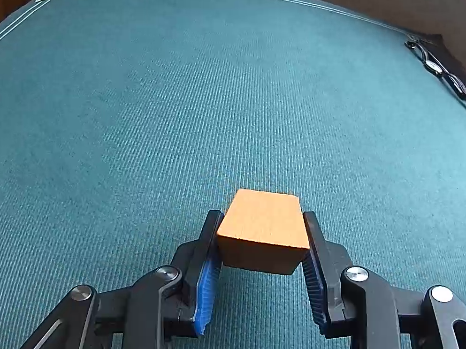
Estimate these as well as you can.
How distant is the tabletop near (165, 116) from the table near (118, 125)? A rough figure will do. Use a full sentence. A straight line from the table to the tabletop would be 0.03 m long.
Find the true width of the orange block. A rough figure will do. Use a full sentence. The orange block is roughly 0.03 m across.
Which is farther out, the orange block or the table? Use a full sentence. Of the pair the orange block and the table, the one farther out is the table.
